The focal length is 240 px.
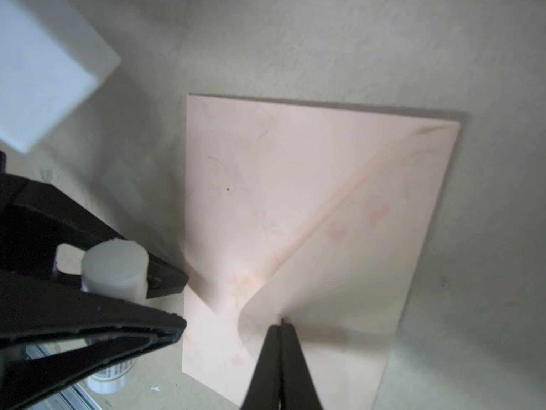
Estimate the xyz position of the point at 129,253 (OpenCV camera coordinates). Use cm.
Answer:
(-6.2, 2.0, 10.7)

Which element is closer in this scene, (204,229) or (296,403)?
(296,403)

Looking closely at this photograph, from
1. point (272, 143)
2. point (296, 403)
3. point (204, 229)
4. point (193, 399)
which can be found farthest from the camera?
point (193, 399)

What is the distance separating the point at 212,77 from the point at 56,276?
0.390ft

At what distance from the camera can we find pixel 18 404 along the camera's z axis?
0.304ft

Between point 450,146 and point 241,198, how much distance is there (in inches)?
3.25

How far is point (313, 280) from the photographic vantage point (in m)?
0.105

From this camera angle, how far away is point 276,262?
0.368 feet

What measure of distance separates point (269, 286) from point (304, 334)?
2.6 cm

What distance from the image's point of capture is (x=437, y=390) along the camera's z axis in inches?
3.81

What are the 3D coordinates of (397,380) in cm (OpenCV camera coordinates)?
(5.4, 7.1, 10.3)

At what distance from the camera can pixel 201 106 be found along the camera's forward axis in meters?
0.112

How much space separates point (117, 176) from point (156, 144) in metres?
0.041

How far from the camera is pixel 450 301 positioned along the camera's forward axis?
3.47 inches

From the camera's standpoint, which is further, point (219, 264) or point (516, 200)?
point (219, 264)

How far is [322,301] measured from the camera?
10.6 cm

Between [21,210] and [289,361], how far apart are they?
0.116 m

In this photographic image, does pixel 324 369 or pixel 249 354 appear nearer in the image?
pixel 324 369

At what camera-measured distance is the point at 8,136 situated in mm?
57

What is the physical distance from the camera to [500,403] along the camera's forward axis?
0.088 metres

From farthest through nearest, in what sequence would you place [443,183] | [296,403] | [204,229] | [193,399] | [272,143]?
[193,399] > [204,229] > [272,143] > [443,183] > [296,403]

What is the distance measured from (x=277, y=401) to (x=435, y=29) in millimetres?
110

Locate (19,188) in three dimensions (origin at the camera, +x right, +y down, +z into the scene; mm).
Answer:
(-104, -6, 103)
